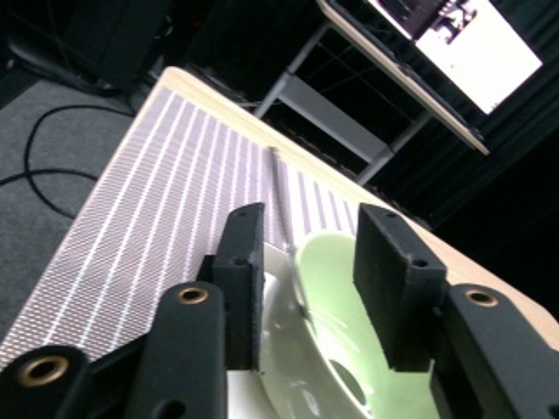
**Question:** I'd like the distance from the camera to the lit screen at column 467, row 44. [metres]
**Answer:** Seen from the camera, the lit screen at column 467, row 44 lies at a depth of 1.847 m.

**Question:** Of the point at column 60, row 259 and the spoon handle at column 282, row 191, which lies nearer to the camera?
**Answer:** Out of the point at column 60, row 259 and the spoon handle at column 282, row 191, closest to the camera is the point at column 60, row 259.

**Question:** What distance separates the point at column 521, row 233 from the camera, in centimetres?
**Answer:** The point at column 521, row 233 sits 158.0 cm from the camera.

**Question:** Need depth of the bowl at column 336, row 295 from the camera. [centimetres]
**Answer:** From the lens, the bowl at column 336, row 295 is about 24.0 cm away.

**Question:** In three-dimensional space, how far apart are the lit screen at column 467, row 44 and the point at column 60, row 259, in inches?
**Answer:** The 3D distance between the lit screen at column 467, row 44 and the point at column 60, row 259 comes to 83.6 in.

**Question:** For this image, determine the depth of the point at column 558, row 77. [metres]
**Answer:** From the lens, the point at column 558, row 77 is about 2.247 m away.

